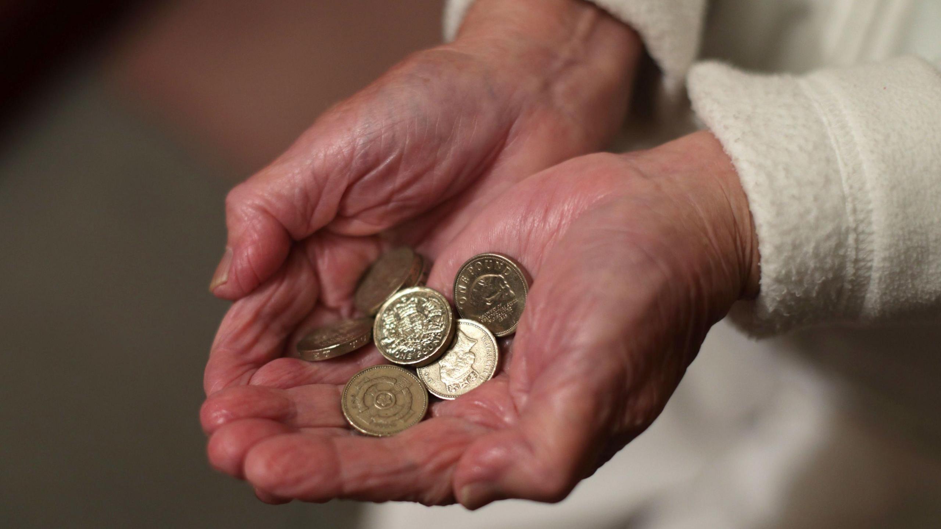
### Which is further into the scene, pixel x=839, y=292 or pixel x=873, y=6?
Pixel x=873, y=6

### distance from camera to the gold coin at x=384, y=400? (Unit: millimeters)
231 mm

### Give me the depth of pixel x=290, y=168. (Unit: millimeters)
252 mm

### How far is pixel x=776, y=93 from where the picture was taken? (Unit: millimeters)
227 mm

